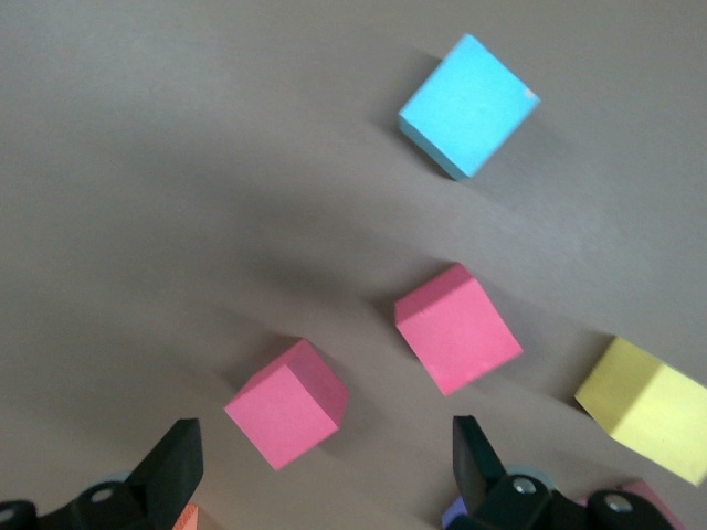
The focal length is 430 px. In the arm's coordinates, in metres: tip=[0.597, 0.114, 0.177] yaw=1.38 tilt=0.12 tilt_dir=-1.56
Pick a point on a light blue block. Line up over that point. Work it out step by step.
Light blue block: at (472, 102)
Spot straight below the gripper: (366, 310)
Error right in the image ≈ 0.070 m
Error up in the image ≈ 0.144 m
Image right, in the arm's axes = (cos(yaw), sin(yaw)) = (cos(1.38), sin(1.38)) = (0.190, 0.982)
Image up, in the arm's axes = (-sin(yaw), cos(yaw)) = (-0.982, 0.190)
Move = error right × image right + error up × image up = 0.070 × (0.190, 0.982) + 0.144 × (-0.982, 0.190) = (-0.128, 0.096) m
Goal = tip + move = (0.597, 0.114) + (-0.128, 0.096) = (0.469, 0.210) m
Distance to move = √((-0.128)² + 0.096²) = 0.160 m
Lined up before moving (within 0.02 m)? 0.160 ≥ 0.02, so no
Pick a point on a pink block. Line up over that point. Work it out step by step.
Pink block: at (447, 319)
Spot straight below the gripper: (366, 310)
Error right in the image ≈ 0.058 m
Error up in the image ≈ 0.009 m (as if seen from straight overhead; perspective puts the point's pixel below the landing spot)
Image right, in the arm's axes = (cos(yaw), sin(yaw)) = (cos(1.38), sin(1.38)) = (0.190, 0.982)
Image up, in the arm's axes = (-sin(yaw), cos(yaw)) = (-0.982, 0.190)
Move = error right × image right + error up × image up = 0.058 × (0.190, 0.982) + 0.009 × (-0.982, 0.190) = (0.002, 0.059) m
Goal = tip + move = (0.597, 0.114) + (0.002, 0.059) = (0.599, 0.173) m
Distance to move = √(0.002² + 0.059²) = 0.059 m
Lined up before moving (within 0.02 m)? 0.059 ≥ 0.02, so no
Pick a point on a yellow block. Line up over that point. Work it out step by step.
Yellow block: at (646, 403)
Spot straight below the gripper: (366, 310)
Error right in the image ≈ 0.185 m
Error up in the image ≈ -0.045 m
Image right, in the arm's axes = (cos(yaw), sin(yaw)) = (cos(1.38), sin(1.38)) = (0.190, 0.982)
Image up, in the arm's axes = (-sin(yaw), cos(yaw)) = (-0.982, 0.190)
Move = error right × image right + error up × image up = 0.185 × (0.190, 0.982) + (-0.045) × (-0.982, 0.190) = (0.079, 0.173) m
Goal = tip + move = (0.597, 0.114) + (0.079, 0.173) = (0.676, 0.287) m
Distance to move = √(0.079² + 0.173²) = 0.190 m
Lined up before moving (within 0.02 m)? 0.190 ≥ 0.02, so no
